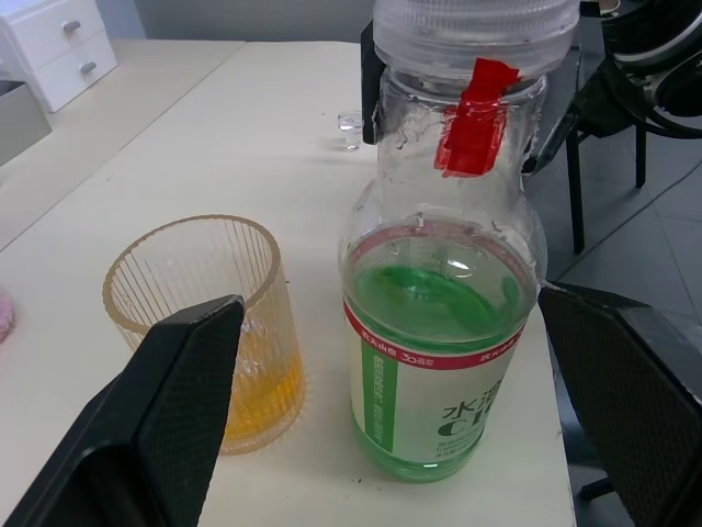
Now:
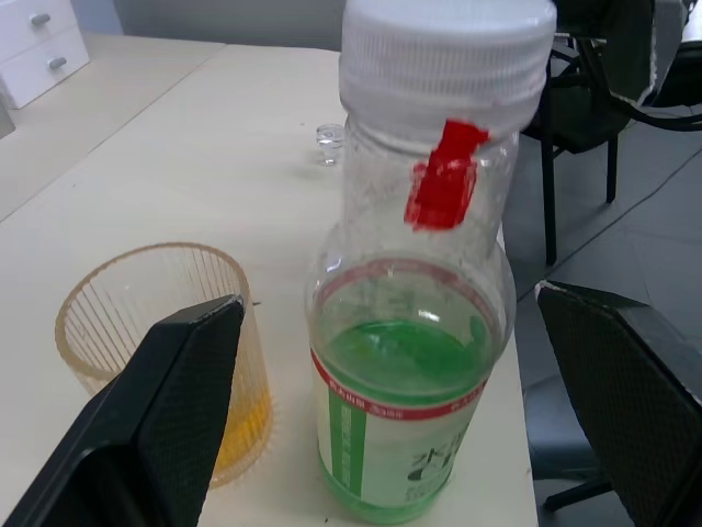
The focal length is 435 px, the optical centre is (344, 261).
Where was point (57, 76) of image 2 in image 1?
[88, 80]
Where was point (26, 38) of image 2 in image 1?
[59, 45]
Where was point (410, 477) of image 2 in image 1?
[441, 431]
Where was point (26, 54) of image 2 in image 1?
[60, 59]
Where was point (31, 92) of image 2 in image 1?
[65, 96]
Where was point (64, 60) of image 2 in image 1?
[94, 65]
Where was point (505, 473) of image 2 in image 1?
[536, 436]
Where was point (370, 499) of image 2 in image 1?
[401, 454]
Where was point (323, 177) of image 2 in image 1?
[345, 162]
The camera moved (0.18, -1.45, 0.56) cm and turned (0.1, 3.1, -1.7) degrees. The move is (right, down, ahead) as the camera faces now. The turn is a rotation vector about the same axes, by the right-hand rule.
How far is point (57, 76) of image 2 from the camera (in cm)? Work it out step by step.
Match in image 1: (88, 80)
Lens distortion: small
With the camera's turn undone = (88, 80) rotated by (-0.1, -3.1, 1.7) degrees = (61, 67)
Disparity in y = 67 - 76 = -9 px, too small to triangulate
Estimated depth ≈ 53.9 cm
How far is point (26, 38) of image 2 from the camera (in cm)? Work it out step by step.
Match in image 1: (59, 45)
Lens distortion: small
With the camera's turn undone = (59, 45) rotated by (-0.1, -3.1, 1.7) degrees = (31, 29)
Disparity in y = 29 - 38 = -9 px, too small to triangulate
Estimated depth ≈ 49.0 cm
